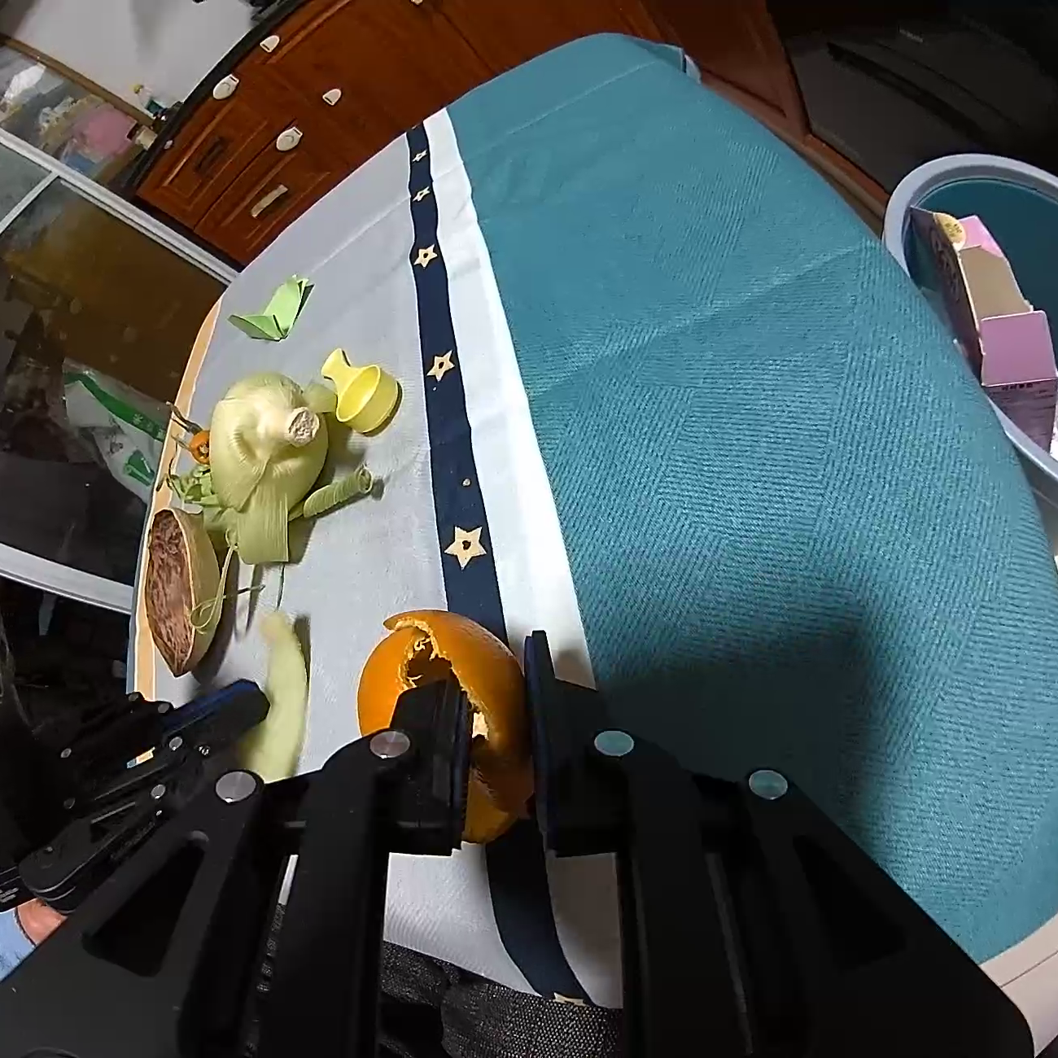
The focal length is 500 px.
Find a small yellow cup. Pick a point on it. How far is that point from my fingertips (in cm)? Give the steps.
Where the fingertips would meet: at (503, 662), depth ~ 12.9 cm
Small yellow cup: at (365, 395), depth ~ 21.8 cm
Ahead = object depth - fingertip depth = 21.8 - 12.9 = 8.9 cm
Right of the fingertips ~ -6.3 cm
Down from the fingertips ~ -9.6 cm
Total distance = sqrt(ahead**2 + right**2 + down**2) = sqrt(8.9**2 + (-6.3)**2 + (-9.6)**2) = 14.5 cm
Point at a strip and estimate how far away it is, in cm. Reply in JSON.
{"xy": [287, 692], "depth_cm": 20.7}
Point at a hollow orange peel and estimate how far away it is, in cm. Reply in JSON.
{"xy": [417, 650], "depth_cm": 11.1}
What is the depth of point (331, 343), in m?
0.286
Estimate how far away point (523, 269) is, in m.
0.209
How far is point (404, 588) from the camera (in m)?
0.189
